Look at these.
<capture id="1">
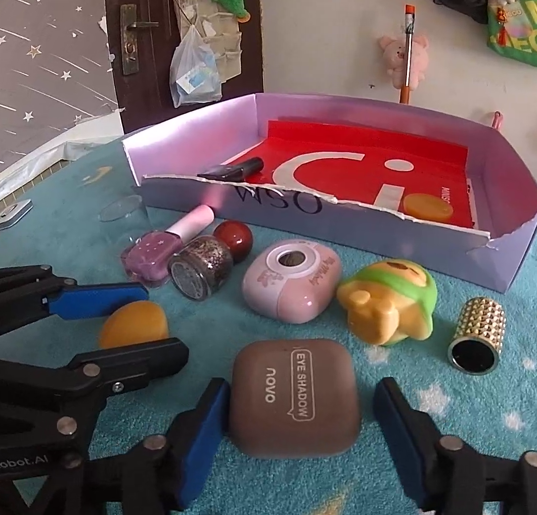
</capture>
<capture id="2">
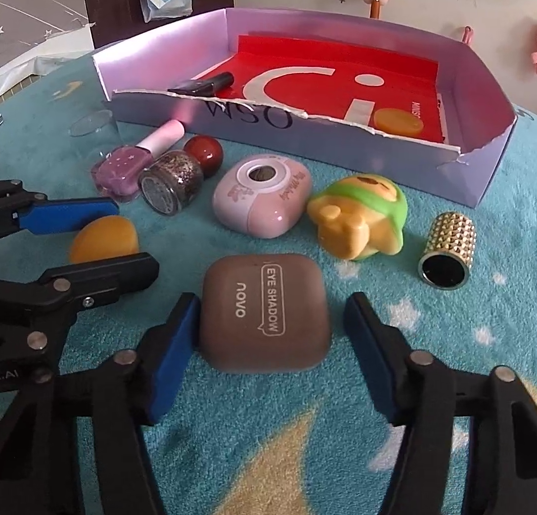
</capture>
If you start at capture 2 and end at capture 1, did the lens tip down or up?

Up

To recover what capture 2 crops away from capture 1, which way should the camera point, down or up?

Up

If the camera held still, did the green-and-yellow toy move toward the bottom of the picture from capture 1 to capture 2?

No

